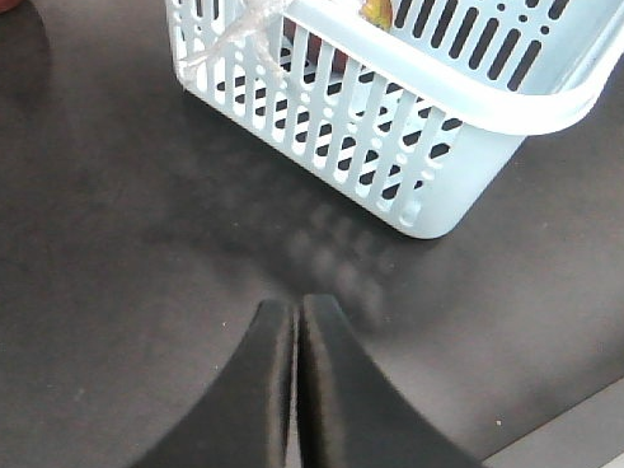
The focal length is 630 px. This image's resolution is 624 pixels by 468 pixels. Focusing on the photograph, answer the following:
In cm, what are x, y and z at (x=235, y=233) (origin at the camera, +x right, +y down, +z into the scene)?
(-4.7, 0.0, 38.6)

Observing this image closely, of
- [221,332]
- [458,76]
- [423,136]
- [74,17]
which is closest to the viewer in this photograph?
[458,76]

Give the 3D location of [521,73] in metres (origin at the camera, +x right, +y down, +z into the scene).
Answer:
(0.160, -0.123, 0.479)

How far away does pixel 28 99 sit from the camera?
1.375 ft

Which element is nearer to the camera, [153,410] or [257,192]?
[153,410]

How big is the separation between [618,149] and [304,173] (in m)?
0.24

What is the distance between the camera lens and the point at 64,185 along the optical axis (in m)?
0.39

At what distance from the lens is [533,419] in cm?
35.1

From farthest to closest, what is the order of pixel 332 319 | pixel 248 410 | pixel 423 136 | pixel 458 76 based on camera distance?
pixel 423 136, pixel 458 76, pixel 332 319, pixel 248 410

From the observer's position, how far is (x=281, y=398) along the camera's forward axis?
0.09m

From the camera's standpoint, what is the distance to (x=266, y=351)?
95 mm

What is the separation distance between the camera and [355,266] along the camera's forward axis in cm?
38.6

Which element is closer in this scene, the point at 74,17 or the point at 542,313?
the point at 542,313

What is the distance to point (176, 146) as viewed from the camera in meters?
0.41

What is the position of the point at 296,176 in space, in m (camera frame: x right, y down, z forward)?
(-0.010, -0.038, 0.416)

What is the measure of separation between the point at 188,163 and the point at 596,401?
0.911 ft

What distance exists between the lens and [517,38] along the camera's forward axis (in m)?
0.48

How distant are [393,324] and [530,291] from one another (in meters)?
0.09

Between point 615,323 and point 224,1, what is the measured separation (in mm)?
297

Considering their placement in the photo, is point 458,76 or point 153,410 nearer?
point 458,76

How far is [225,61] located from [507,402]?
25.4 cm

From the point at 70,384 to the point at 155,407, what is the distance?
4.4 cm

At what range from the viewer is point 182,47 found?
387mm
